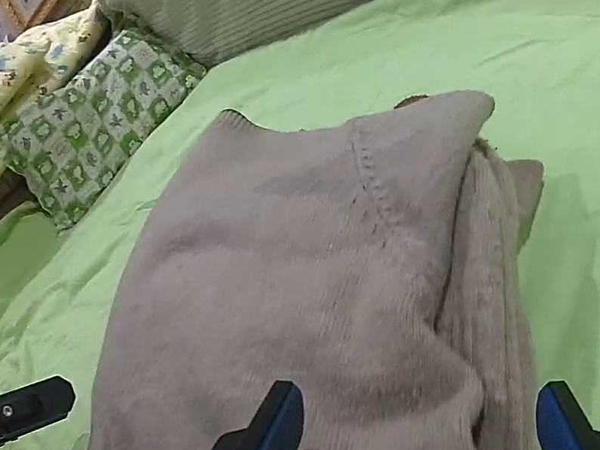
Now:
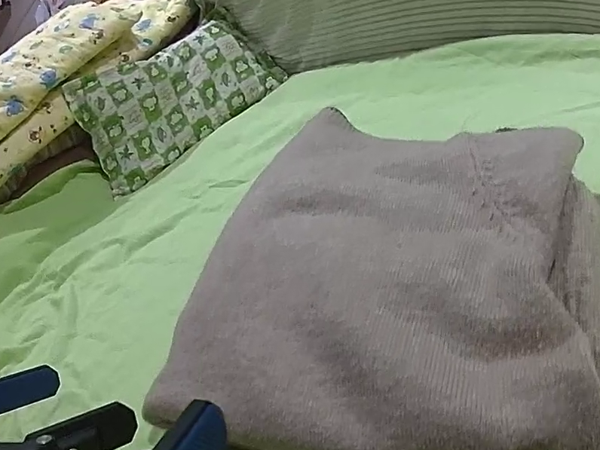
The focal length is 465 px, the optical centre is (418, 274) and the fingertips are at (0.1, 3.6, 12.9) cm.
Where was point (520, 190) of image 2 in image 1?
[402, 192]
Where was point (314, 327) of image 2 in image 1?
[196, 396]
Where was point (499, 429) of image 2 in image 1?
out of view
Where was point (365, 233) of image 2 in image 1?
[240, 274]
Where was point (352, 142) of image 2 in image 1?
[246, 149]
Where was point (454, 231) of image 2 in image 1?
[331, 256]
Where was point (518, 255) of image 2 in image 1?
[393, 287]
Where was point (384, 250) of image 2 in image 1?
[254, 297]
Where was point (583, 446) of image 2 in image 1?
out of view
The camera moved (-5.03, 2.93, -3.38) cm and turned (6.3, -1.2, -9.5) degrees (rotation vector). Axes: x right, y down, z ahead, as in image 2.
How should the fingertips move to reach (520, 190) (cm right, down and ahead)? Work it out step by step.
Match in image 1: (402, 192)
Lens distortion: small
Without the rotation = (402, 192) rotated by (-6.3, 1.2, 9.5) degrees = (421, 243)
Parallax in x = 421 − 520 = -99 px
Pixels from centre = 421 − 418 = 3 px
Depth = (focal length × move right − pixels from centre × move ahead) / parallax = (465 × (-5.03) − 3 × (-3.38)) / (-99) = (-2338.95 − (-10.14)) / (-99) = -2328.81 / (-99) = 23.5 cm
Right of the camera ≈ 5.3 cm
Down from the camera ≈ -4.4 cm
From the fingertips = (right, down, depth) − fingertips = (5.3, -4.4, 23.5) − (0.1, 3.6, 12.9) = (5.2, -8.0, 10.6) cm
Between the fingers? no
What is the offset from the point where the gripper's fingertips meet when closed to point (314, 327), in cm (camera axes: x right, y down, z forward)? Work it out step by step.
Match in image 1: (196, 396)
Lens distortion: too large to triangulate
Depth by eye ≈ 20.0 cm
Right of the camera = (x − centre x) × depth / focal length = (314 − 418) × 20.0 / 465 = -4.5 cm
Down from the camera = (y − centre y) × depth / focal length = (327 − 274) × 20.0 / 465 = 2.3 cm
From the fingertips = (right, down, depth) − fingertips = (-4.5, 2.3, 20.0) − (0.1, 3.6, 12.9) = (-4.6, -1.3, 7.1) cm
Between the fingers? no
